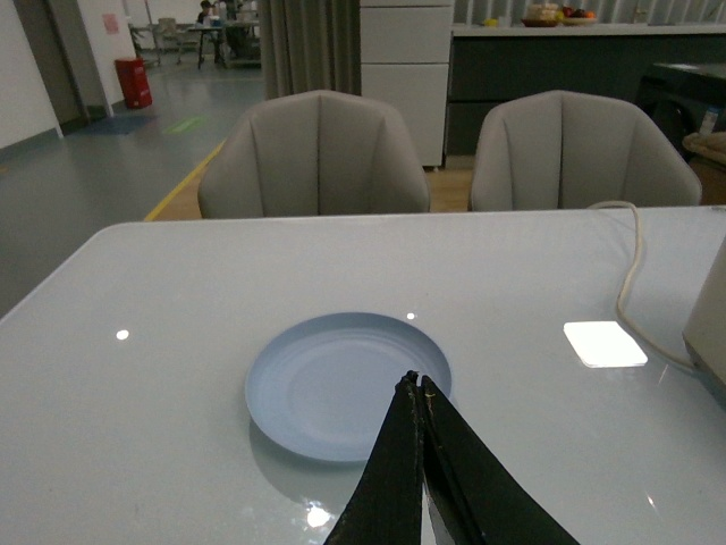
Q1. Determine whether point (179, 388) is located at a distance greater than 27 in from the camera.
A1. no

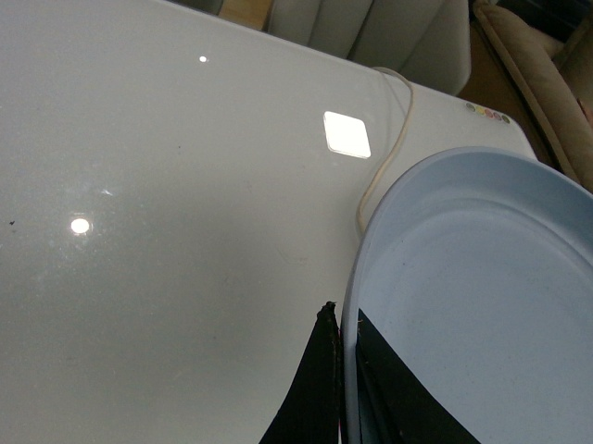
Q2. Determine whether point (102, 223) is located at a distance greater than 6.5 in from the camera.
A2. yes

